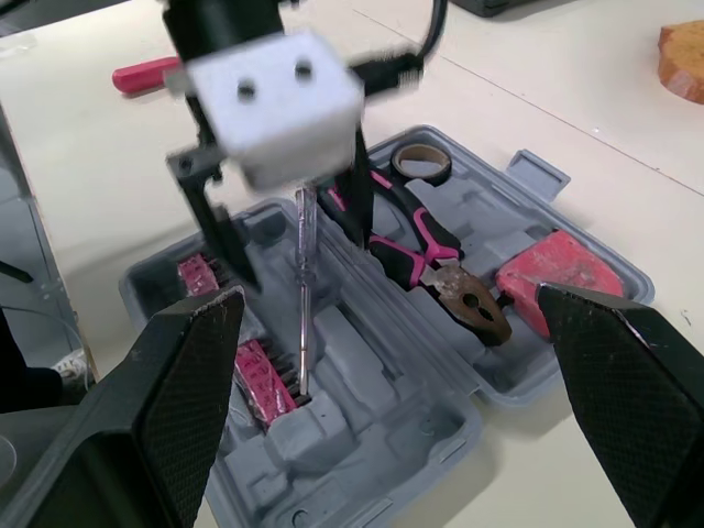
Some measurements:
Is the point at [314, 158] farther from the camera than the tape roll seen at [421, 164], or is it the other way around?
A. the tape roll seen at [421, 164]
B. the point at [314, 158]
A
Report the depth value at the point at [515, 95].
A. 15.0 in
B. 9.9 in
A
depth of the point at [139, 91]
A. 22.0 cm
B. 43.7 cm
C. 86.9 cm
B
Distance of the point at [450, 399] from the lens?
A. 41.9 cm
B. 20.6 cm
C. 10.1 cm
B
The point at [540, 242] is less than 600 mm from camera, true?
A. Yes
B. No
A
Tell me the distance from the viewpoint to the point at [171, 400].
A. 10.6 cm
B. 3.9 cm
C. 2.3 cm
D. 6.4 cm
D
